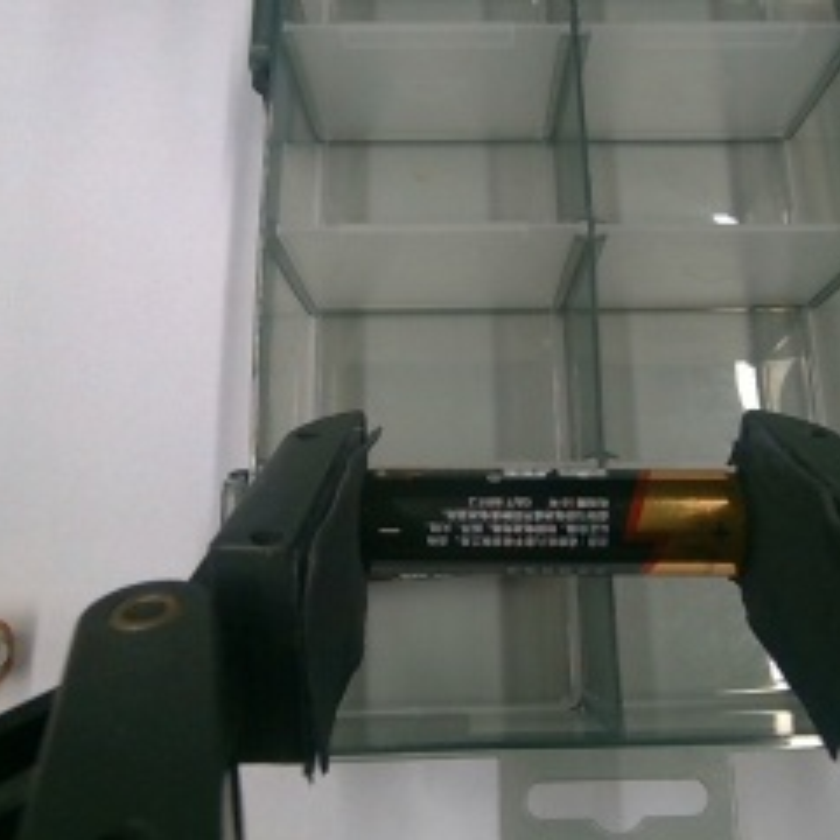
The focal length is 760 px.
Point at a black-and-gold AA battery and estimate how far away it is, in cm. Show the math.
Position in the image: (453, 519)
Endpoints: (553, 470), (553, 572)
Size in the image = 572 − 470 = 102 px
Physical size ≈ 1.1 cm
Depth = focal length × physical size / size in the image = 760 × 1.1 / 102 = 8.2 cm
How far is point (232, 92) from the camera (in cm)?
20.5
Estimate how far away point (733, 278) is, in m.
0.174
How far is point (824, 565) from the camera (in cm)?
7.2
